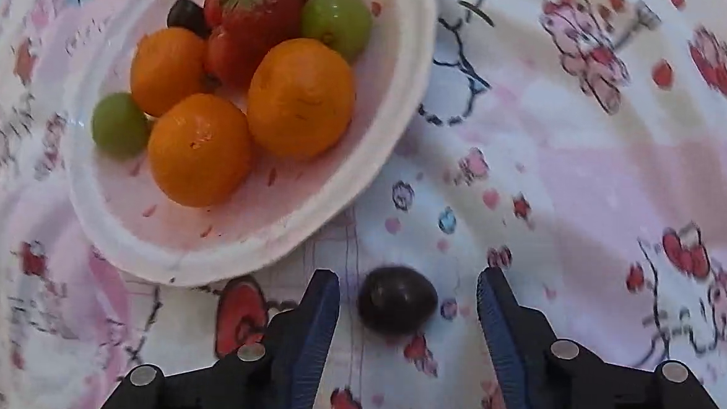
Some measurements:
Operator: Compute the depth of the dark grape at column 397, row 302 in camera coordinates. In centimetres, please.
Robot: 11.4
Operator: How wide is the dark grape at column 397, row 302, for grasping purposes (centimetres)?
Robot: 2.5
